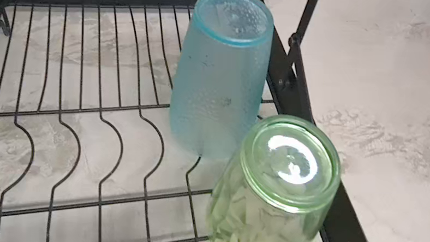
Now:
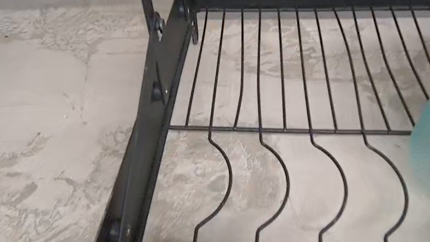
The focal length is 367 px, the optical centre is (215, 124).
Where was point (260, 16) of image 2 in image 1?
[67, 10]
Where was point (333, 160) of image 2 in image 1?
[115, 130]
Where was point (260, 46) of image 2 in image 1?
[66, 37]
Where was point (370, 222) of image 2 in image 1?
[137, 170]
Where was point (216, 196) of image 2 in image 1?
[24, 168]
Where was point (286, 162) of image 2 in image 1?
[80, 135]
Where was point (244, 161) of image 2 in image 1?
[51, 137]
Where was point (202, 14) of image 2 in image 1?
[10, 8]
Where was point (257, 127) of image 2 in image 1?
[58, 109]
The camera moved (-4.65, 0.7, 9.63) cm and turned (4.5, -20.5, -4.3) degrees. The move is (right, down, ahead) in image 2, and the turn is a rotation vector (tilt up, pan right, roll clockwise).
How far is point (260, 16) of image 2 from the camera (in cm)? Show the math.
In image 1: (67, 10)
Lens distortion: small, but non-square pixels can throw off triangulation
Depth by eye ≈ 36.1 cm
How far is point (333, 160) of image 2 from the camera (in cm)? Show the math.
In image 1: (115, 130)
Lens distortion: small
With the camera's turn undone = (115, 130) rotated by (-4.5, 20.5, 4.3) degrees = (247, 156)
Disparity in x = 247 - 333 = -86 px
Pixels from centre = 247 - 215 = 32 px
Depth = (focal length * move right - pixels from centre * move ahead) / disparity = (367 * (-4.65) - 32 * 9.63) / (-86) = (-1706.55 - 308.16) / (-86) = -2014.71 / (-86) = 23.4 cm
